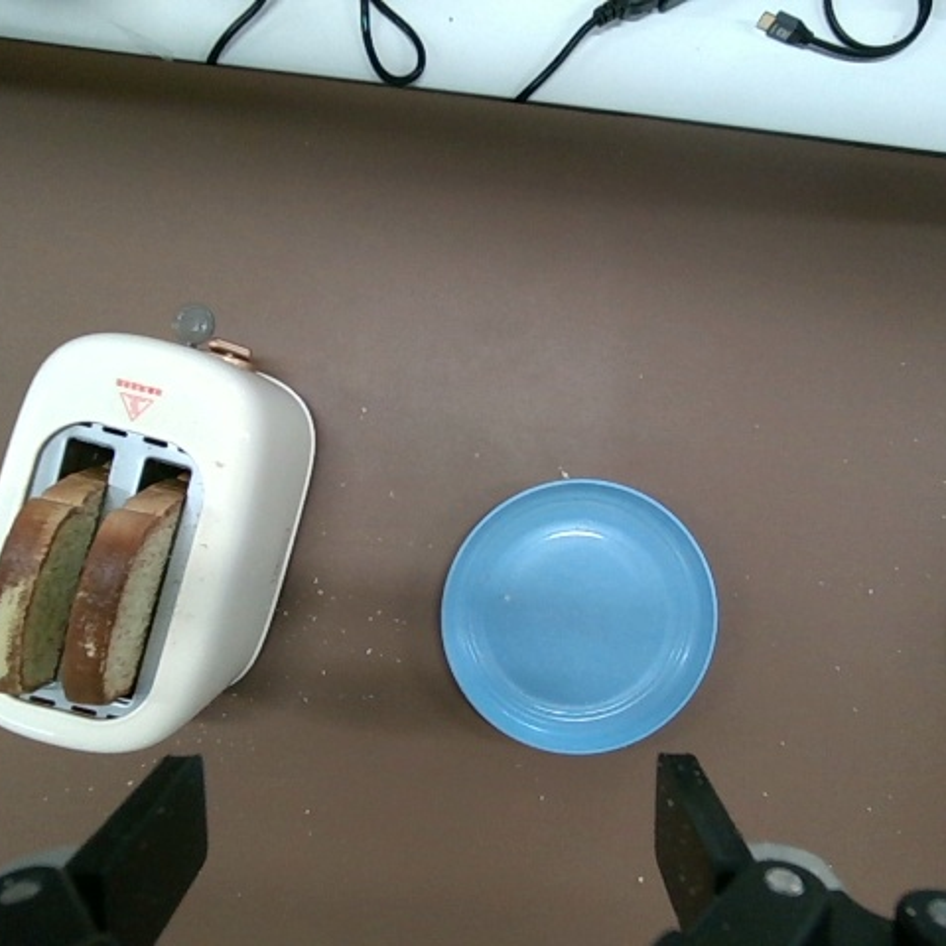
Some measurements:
Q: Which way must you shift to be aligned with the bread slice at x=52, y=531: left or right?
A: left
Q: Relative to the gripper's current aim, how far over and up or down is the white toaster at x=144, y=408?
A: left: 16 cm and up: 8 cm
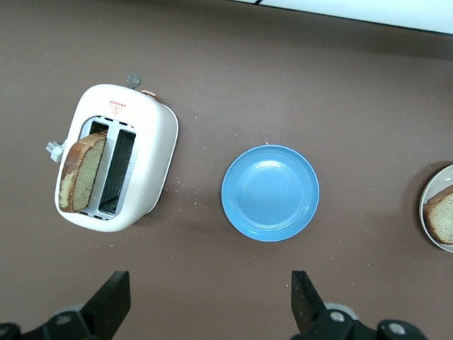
Q: Which way must you shift to be aligned with the blue plate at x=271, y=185: left or right?
A: right
Q: Relative to the gripper's current aim, how far over and up or down is the bread slice at x=82, y=161?
A: left: 17 cm and up: 6 cm
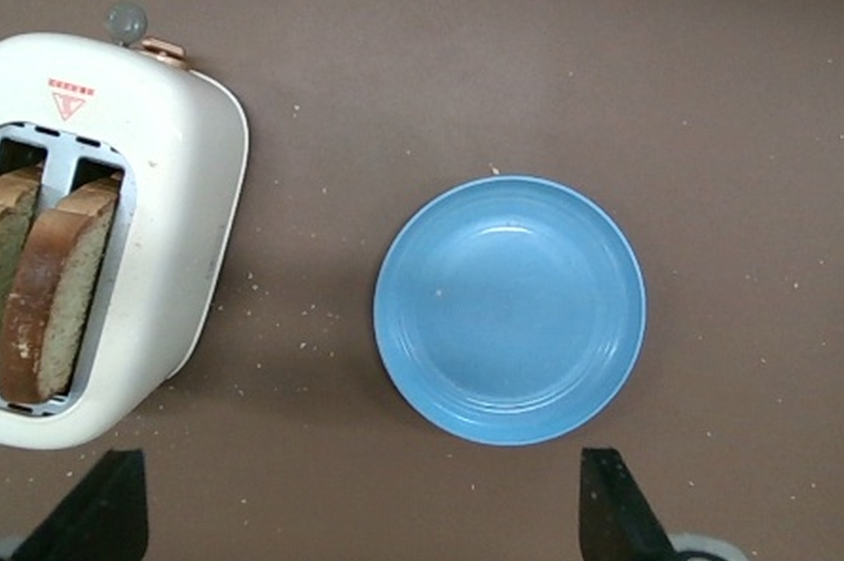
Q: Which way must you shift to be aligned with the bread slice at x=50, y=300: left or right?
A: left
Q: Relative to the gripper's current aim, how far over and up or down is the white toaster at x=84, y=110?
A: left: 16 cm and up: 8 cm
